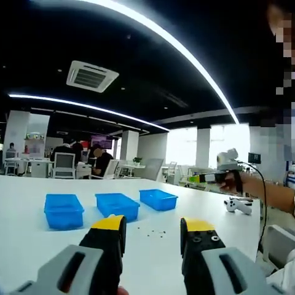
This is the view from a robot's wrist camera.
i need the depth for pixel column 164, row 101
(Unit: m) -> 3.39 meters
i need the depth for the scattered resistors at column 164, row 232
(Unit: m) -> 0.32 meters
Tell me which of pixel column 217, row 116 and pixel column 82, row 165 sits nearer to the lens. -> pixel column 82, row 165
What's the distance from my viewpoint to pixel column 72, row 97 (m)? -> 2.98 meters
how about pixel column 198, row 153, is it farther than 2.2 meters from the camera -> yes
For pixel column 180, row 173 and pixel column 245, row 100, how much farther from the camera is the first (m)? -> 1.85 meters
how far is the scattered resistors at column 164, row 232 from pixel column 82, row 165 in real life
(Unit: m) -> 2.91 meters
